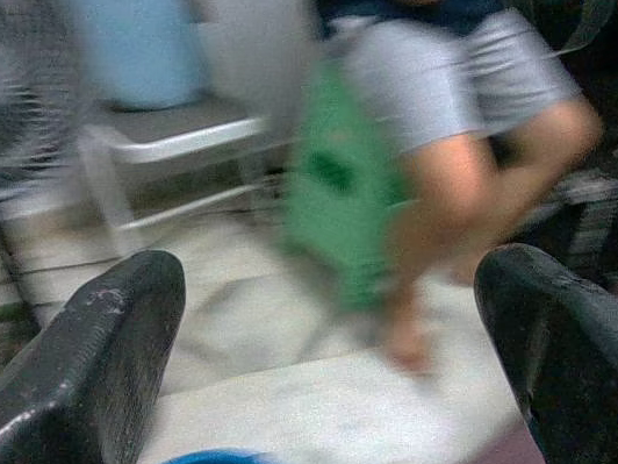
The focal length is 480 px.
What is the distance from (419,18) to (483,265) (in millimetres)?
880

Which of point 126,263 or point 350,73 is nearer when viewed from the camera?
point 126,263

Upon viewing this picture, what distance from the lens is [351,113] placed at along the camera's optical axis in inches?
39.83

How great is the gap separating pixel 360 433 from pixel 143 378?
0.890 m

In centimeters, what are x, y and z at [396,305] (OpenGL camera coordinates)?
(18.9, -16.0, -101.9)

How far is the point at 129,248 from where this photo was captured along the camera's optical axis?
1.096 m

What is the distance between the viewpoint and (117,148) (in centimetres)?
98.2

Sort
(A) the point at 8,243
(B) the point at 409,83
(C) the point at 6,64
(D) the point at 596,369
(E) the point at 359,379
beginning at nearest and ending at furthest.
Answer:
(D) the point at 596,369 → (C) the point at 6,64 → (A) the point at 8,243 → (B) the point at 409,83 → (E) the point at 359,379

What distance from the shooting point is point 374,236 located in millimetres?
1069

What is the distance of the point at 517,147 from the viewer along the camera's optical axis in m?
1.011

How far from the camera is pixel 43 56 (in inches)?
20.54

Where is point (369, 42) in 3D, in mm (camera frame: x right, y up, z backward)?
(110, 341, -863)

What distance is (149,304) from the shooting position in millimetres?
78

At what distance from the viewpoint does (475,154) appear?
32.31 inches

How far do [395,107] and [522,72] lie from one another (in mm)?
309

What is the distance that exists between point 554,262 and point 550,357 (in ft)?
0.066

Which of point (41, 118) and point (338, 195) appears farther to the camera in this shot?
point (338, 195)

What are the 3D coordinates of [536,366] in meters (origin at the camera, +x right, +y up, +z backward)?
(0.038, -0.023, -0.078)

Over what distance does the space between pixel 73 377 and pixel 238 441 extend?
2.874 feet

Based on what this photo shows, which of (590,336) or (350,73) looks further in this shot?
(350,73)

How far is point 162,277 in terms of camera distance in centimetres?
8.5

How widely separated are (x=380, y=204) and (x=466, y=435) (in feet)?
1.616

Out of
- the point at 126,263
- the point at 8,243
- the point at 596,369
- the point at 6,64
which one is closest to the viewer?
the point at 596,369
